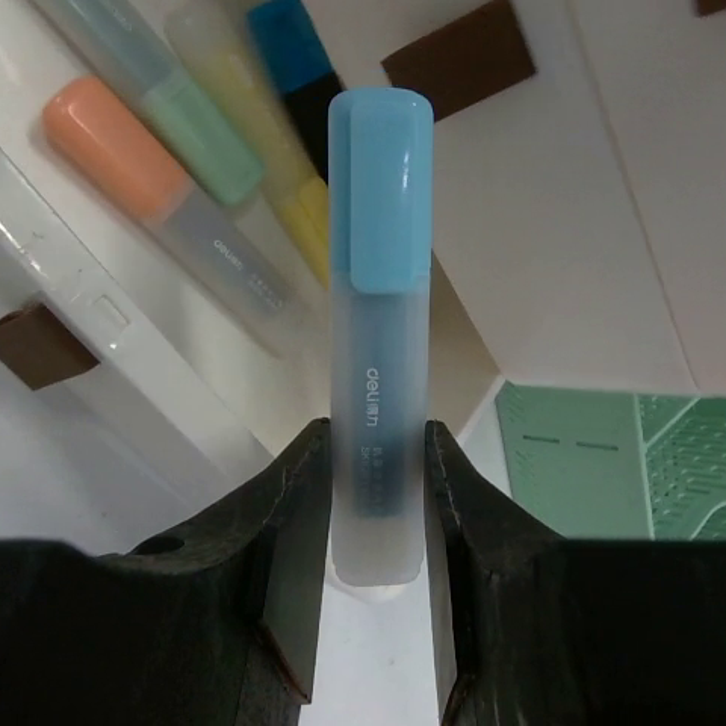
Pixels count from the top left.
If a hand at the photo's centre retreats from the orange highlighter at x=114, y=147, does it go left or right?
Right
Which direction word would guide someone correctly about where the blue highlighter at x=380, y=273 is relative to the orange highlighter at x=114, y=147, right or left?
Right
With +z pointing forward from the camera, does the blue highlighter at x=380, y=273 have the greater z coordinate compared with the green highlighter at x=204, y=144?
No
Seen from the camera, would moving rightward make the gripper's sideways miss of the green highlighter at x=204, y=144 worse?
Yes
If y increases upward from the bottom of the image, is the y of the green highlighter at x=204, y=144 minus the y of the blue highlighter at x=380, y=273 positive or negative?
Positive
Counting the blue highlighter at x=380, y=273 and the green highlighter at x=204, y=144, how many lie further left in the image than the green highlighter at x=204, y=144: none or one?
None
